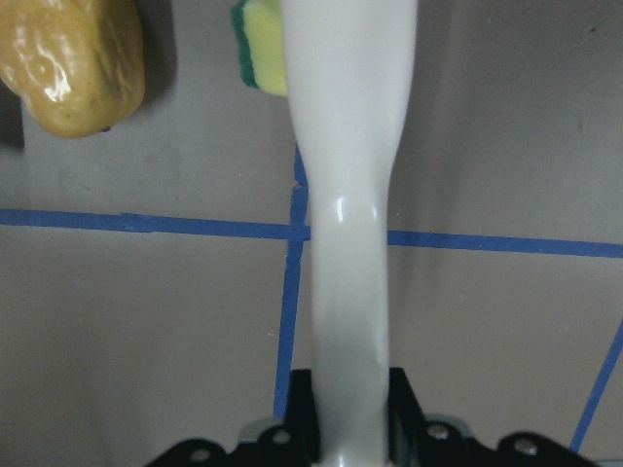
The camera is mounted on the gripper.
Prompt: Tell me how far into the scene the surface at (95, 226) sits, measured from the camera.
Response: Estimated at 26.3 cm.

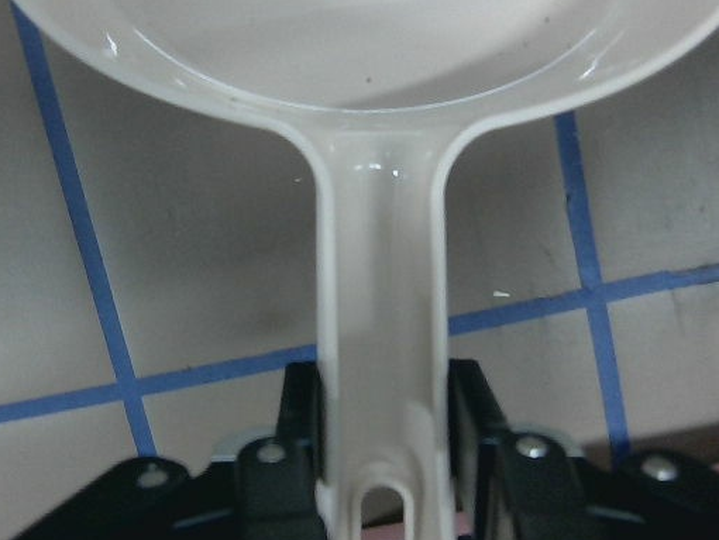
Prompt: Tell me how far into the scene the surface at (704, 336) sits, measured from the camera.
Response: Estimated at 33.0 cm.

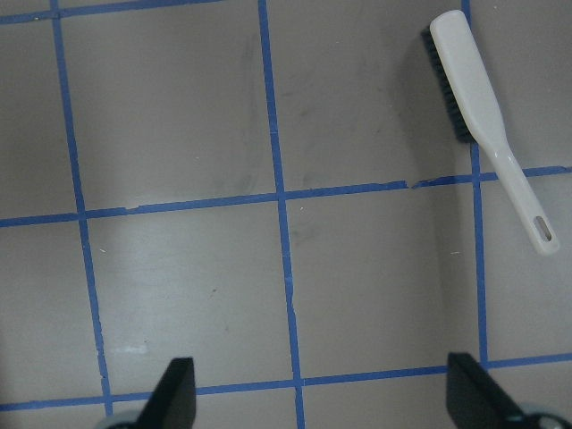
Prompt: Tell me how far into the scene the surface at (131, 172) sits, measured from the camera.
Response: Estimated at 50.3 cm.

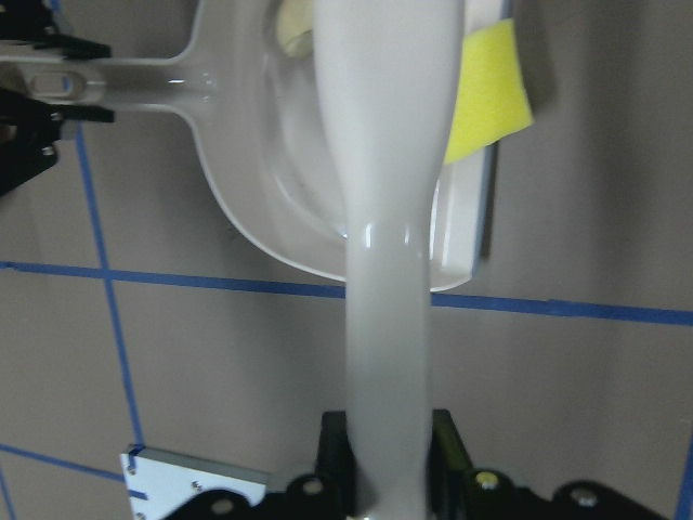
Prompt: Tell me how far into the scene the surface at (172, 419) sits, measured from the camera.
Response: Estimated at 47.8 cm.

